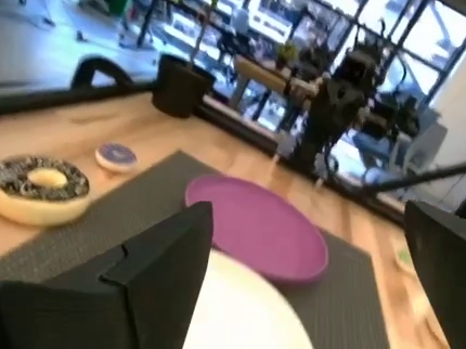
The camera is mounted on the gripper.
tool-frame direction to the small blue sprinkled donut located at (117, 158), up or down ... down
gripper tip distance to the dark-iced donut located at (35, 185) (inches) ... 11.5
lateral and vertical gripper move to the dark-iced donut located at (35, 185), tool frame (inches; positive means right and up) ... (-8.8, -2.8)
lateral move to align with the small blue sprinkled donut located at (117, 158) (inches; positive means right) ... -8.4
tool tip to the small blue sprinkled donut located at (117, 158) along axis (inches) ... 12.2
